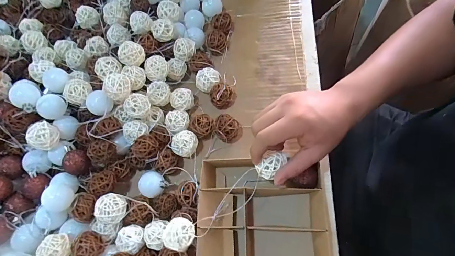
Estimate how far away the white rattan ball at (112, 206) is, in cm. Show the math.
Edges: (94, 208), (127, 208)
Actual size: about 4.7 cm
Size in pixels = 127 - 94 = 33 px
Focal length: about 270 px
Distance = focal length * actual size / size in pixels = 270 * 4.7 / 33 = 38.5 cm
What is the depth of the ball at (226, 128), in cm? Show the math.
Edges: (227, 113), (227, 143)
Actual size: about 4.7 cm
Size in pixels = 143 - 113 = 30 px
Distance = focal length * actual size / size in pixels = 270 * 4.7 / 30 = 42.3 cm
